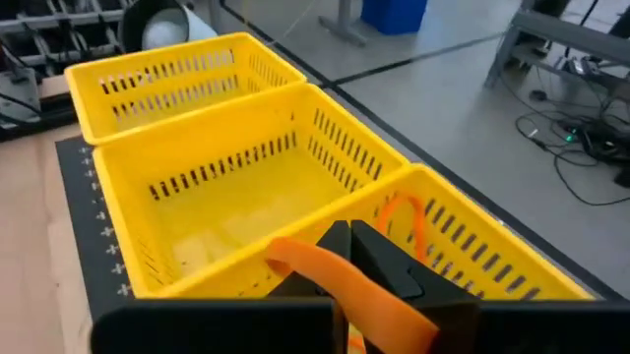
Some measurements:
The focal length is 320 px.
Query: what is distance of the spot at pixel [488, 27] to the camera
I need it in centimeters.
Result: About 332.3 centimeters.
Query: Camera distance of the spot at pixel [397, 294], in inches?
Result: About 2.4 inches.
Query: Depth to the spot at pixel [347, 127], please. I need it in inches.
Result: About 8.6 inches.
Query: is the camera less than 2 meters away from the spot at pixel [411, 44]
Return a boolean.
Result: False
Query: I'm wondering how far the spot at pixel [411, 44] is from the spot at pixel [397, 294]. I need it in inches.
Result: About 127.4 inches.
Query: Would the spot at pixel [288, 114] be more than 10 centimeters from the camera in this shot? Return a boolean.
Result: True
